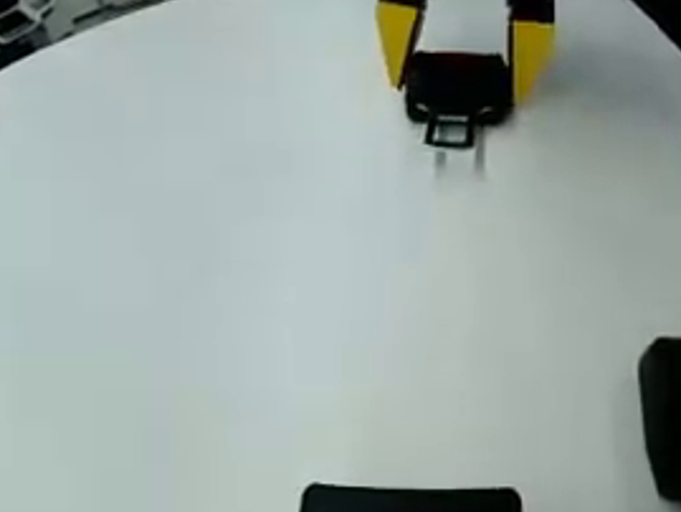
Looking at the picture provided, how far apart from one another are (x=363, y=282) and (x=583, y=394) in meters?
0.086

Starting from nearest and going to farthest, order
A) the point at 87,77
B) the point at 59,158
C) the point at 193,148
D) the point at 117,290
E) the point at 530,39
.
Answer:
the point at 117,290, the point at 530,39, the point at 193,148, the point at 59,158, the point at 87,77

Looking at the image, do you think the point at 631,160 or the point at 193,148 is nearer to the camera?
the point at 631,160

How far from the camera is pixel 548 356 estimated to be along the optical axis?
15.9 centimetres

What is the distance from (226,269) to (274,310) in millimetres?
33

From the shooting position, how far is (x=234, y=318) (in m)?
0.192

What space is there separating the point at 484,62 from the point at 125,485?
25.0 cm

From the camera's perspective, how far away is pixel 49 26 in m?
2.519

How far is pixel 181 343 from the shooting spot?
18.9cm

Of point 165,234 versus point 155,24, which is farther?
point 155,24

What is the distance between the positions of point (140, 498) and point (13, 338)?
0.384ft

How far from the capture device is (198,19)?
48.2cm

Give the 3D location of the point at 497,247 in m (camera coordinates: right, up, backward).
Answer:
(0.058, 0.005, -0.195)

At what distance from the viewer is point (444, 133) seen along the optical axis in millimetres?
250

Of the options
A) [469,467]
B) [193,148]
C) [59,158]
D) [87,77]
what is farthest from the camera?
[87,77]

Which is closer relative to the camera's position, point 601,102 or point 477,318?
point 477,318

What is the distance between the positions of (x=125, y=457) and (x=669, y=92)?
0.338 meters

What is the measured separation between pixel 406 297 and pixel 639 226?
10.2cm

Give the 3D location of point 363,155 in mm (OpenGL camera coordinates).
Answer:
(10, 48, -250)

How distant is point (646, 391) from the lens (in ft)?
0.421

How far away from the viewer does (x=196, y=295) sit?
0.204 m

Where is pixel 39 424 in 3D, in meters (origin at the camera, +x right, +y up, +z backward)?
(-0.118, -0.056, -0.177)

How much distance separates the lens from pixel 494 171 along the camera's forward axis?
229 millimetres
